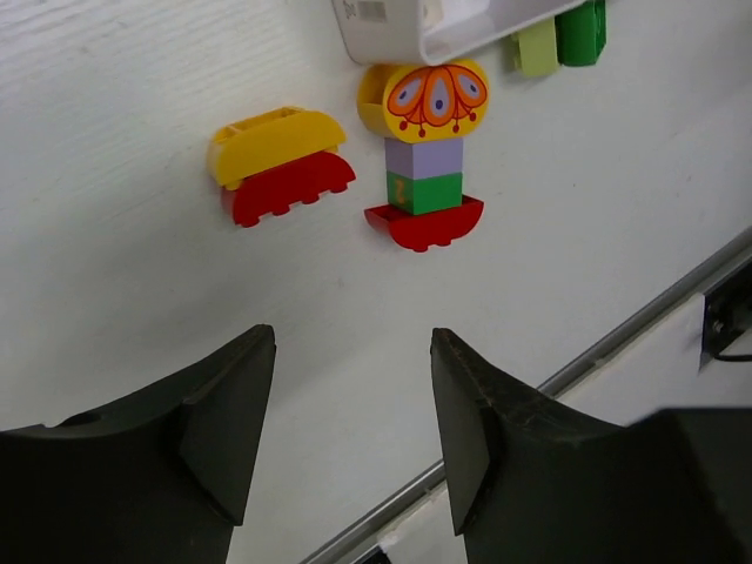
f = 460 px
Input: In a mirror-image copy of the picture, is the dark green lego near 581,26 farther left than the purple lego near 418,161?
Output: yes
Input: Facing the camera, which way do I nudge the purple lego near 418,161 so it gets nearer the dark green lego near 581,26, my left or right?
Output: left
